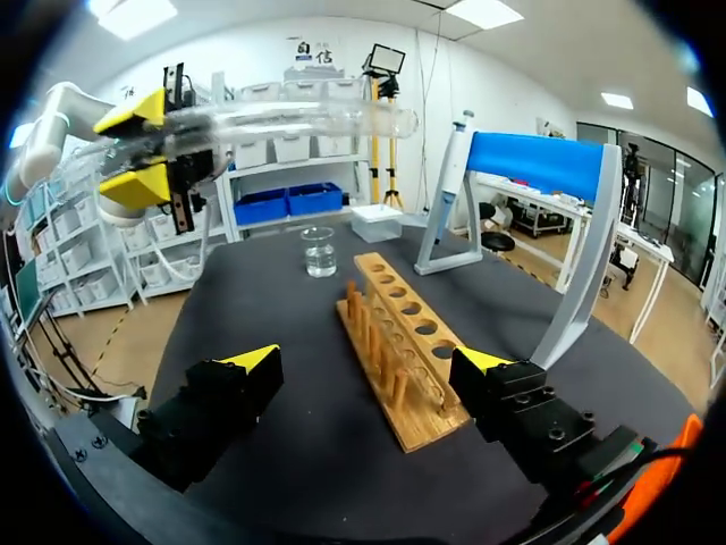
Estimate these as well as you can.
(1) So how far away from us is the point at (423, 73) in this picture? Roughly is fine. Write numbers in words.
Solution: two hundred two centimetres
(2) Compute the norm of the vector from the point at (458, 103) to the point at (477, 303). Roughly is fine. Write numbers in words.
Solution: two hundred ninety-nine centimetres
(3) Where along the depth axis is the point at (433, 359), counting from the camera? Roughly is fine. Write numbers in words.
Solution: seventeen centimetres
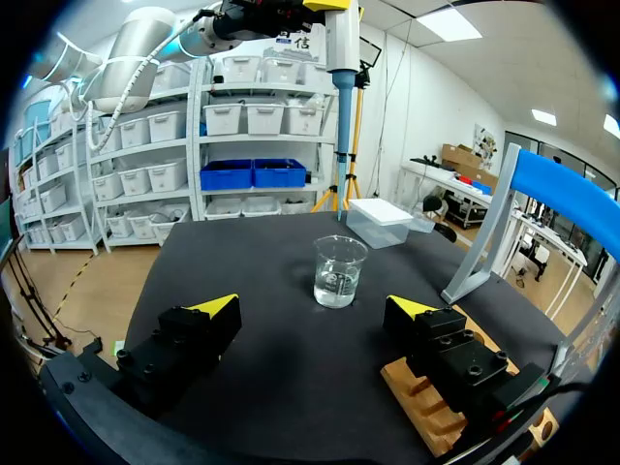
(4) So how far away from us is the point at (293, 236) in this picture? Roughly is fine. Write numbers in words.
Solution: forty-four centimetres
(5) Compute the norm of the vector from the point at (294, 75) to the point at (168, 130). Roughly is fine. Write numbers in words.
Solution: one hundred nine centimetres
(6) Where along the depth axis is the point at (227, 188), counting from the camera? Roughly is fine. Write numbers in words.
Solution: one hundred forty-six centimetres
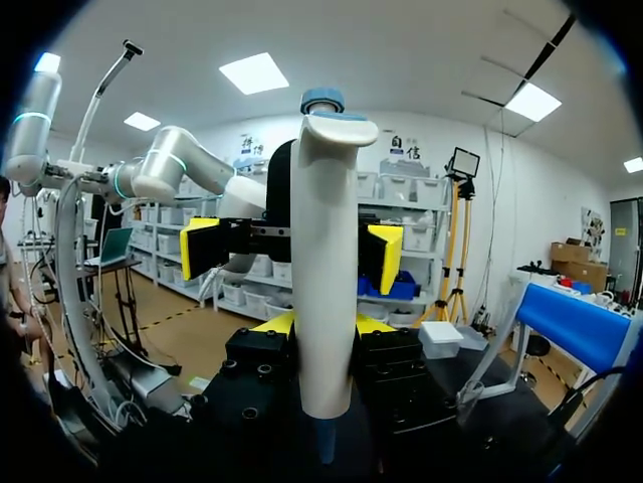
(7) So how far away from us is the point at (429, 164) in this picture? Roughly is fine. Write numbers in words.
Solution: two hundred seventeen centimetres
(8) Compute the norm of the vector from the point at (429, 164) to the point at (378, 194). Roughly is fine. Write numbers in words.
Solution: eighty-seven centimetres
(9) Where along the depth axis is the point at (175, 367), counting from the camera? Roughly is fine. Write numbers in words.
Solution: one hundred one centimetres
